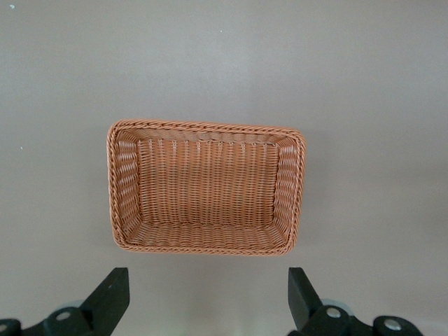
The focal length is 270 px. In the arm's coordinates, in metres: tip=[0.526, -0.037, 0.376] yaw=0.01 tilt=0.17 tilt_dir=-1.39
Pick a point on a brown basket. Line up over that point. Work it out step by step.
Brown basket: at (197, 187)
Where the gripper would land: (215, 155)
Error right in the picture ~ -0.039 m
Error up in the picture ~ -0.063 m
Picture right, in the arm's axes = (cos(yaw), sin(yaw)) = (cos(0.01), sin(0.01)) = (1.000, 0.010)
Picture up, in the arm's axes = (-sin(yaw), cos(yaw)) = (-0.010, 1.000)
Move = error right * picture right + error up * picture up = -0.039 * (1.000, 0.010) + (-0.063) * (-0.010, 1.000) = (-0.038, -0.063) m
Goal = tip + move = (0.526, -0.037) + (-0.038, -0.063) = (0.488, -0.100) m
Distance to move = sqrt((-0.038)**2 + (-0.063)**2) = 0.074 m
Lined up before the move (within 0.02 m)? 0.074 >= 0.02, so no
